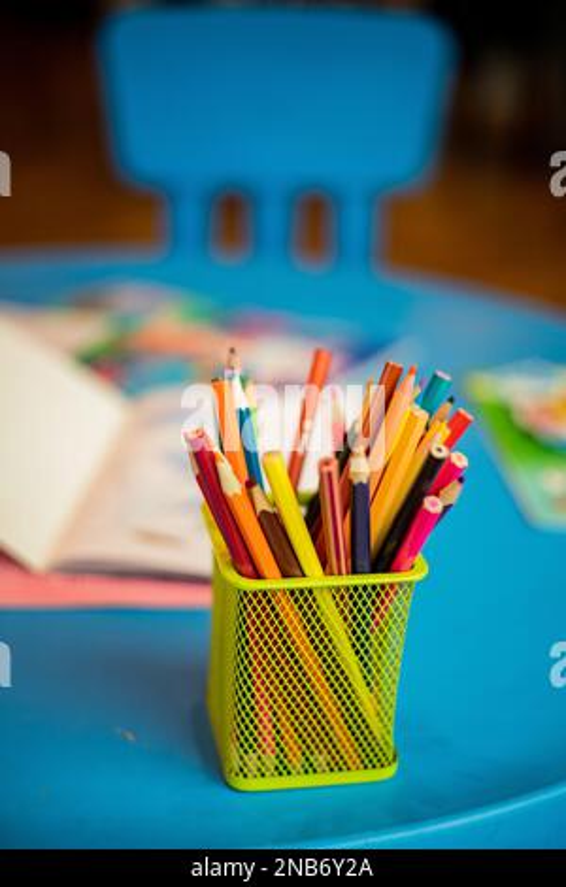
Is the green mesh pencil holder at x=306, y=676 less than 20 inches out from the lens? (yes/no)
No
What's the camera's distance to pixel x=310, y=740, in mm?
Depth: 884 millimetres.
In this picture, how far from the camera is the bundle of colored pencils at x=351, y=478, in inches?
Close to 33.0 inches.
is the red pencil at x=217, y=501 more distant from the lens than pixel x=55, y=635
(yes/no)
No
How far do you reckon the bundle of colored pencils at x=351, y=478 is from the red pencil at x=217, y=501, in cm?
Roughly 6.4 centimetres in a straight line.
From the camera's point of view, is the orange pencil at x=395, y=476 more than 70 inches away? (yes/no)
No
